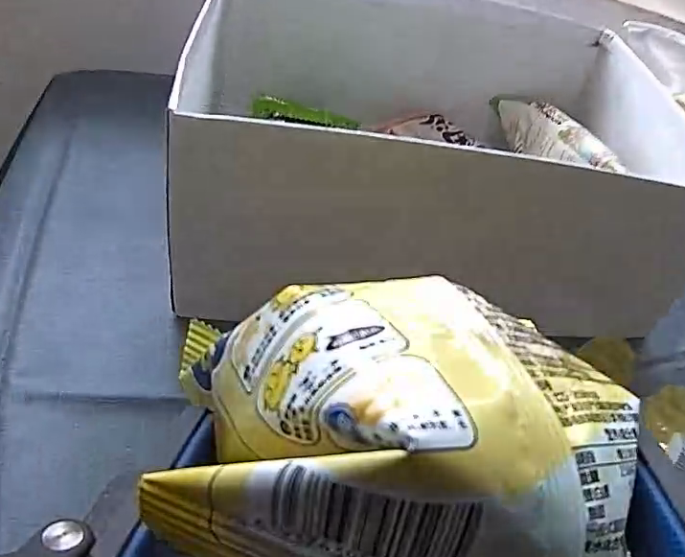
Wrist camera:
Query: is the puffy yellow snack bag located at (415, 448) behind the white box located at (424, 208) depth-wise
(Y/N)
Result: N
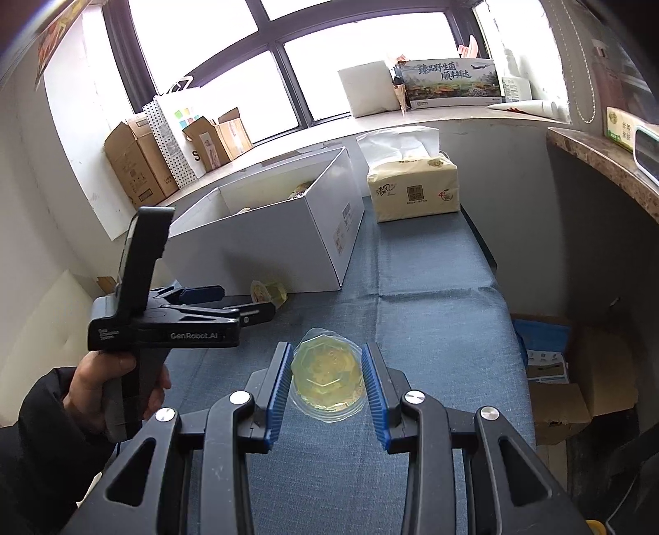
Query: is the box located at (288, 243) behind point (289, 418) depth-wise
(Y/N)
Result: Y
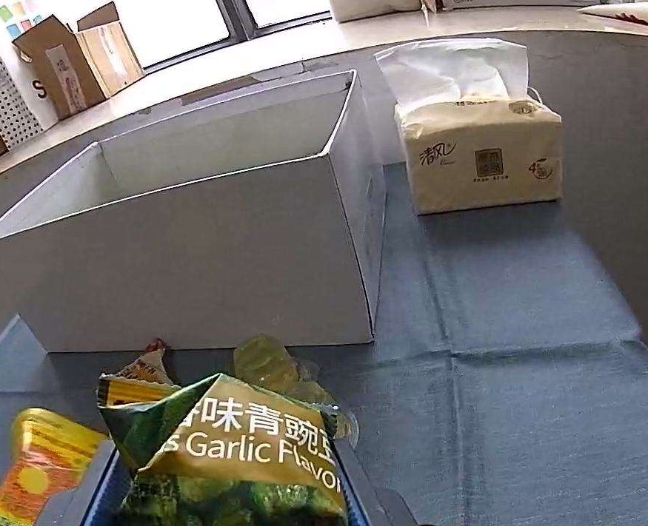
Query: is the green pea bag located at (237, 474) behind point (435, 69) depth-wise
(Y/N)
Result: N
